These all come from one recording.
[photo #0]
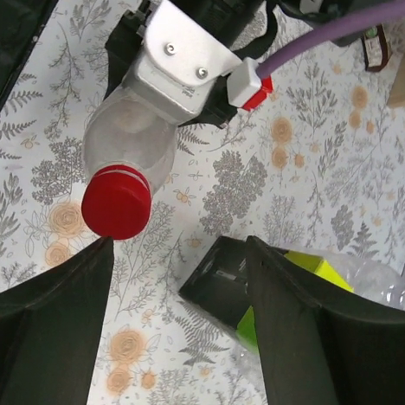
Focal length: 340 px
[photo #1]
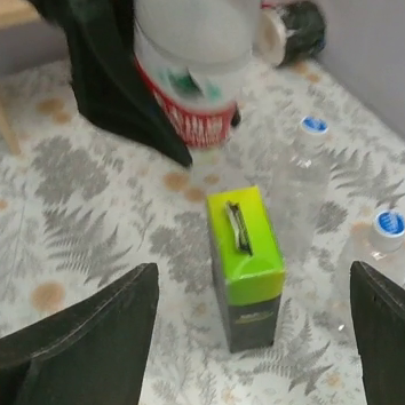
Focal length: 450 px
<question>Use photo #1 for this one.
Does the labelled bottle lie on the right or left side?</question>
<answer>right</answer>
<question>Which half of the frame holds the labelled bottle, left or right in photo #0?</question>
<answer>left</answer>
